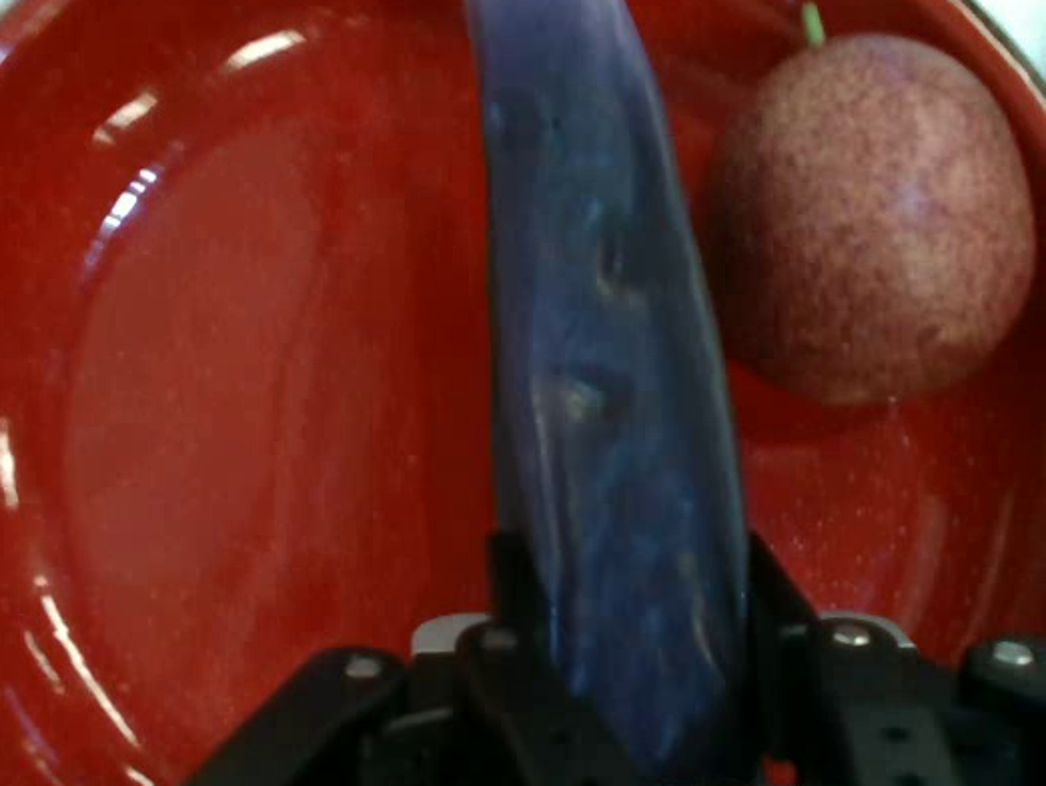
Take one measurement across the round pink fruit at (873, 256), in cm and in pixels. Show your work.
Real size ≈ 6.8 cm
Edges: (839, 36), (896, 397)
Apparent size = √((896 − 839)² + (397 − 36)²) = 365 px
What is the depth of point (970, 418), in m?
0.24
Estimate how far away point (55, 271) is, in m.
0.27
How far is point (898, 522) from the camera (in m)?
0.24
